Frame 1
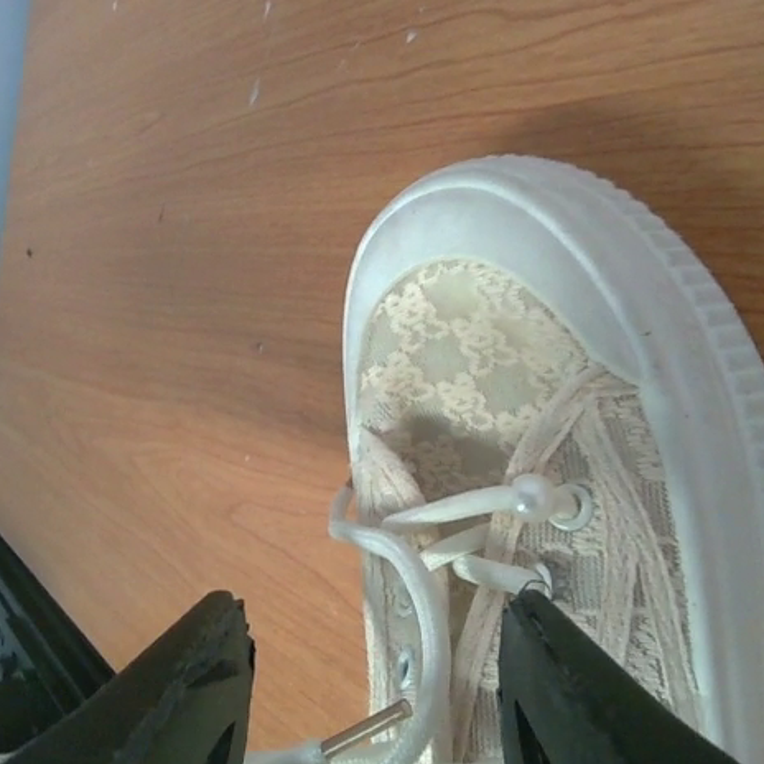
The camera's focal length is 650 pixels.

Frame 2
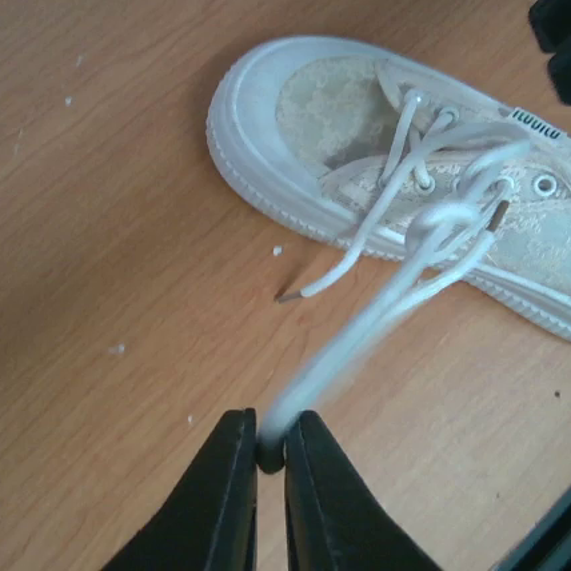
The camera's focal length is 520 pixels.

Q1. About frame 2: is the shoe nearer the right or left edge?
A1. right

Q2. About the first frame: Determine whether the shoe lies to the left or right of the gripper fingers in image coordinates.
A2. right

